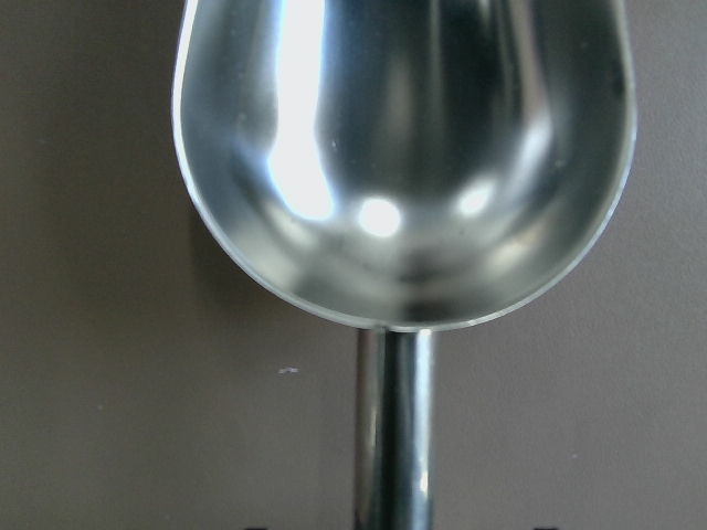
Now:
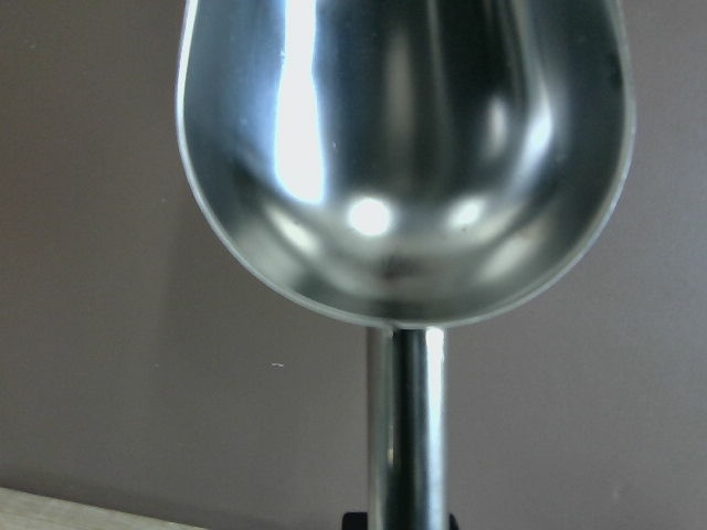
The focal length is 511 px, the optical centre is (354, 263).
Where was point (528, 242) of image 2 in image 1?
moved
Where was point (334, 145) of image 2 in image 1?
moved
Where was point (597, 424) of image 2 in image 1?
out of view
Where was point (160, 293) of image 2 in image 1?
[60, 298]
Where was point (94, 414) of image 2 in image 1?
[2, 497]
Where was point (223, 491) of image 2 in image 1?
out of view
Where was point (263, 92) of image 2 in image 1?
moved
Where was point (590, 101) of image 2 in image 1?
moved
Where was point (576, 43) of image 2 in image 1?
moved
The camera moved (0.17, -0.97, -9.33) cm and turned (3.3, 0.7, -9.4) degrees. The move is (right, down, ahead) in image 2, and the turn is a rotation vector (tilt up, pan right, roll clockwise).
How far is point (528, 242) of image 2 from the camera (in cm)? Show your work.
Match in image 1: it moved, so can't triangulate
Depth ≈ 12.7 cm
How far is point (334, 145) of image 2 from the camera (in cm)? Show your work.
Match in image 1: it moved, so can't triangulate
Depth ≈ 12.5 cm
